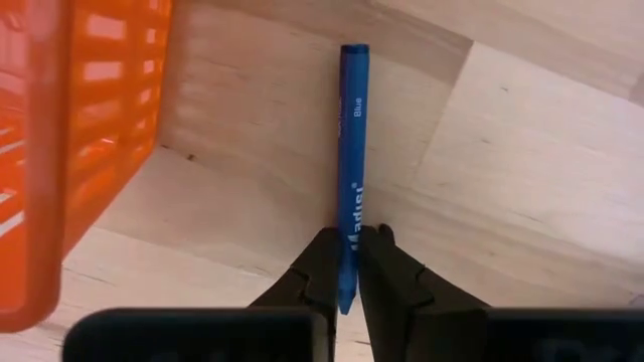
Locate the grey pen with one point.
Not in this picture.
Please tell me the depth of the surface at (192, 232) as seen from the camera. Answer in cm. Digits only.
10.6
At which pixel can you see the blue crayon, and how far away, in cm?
(351, 131), 8.5 centimetres
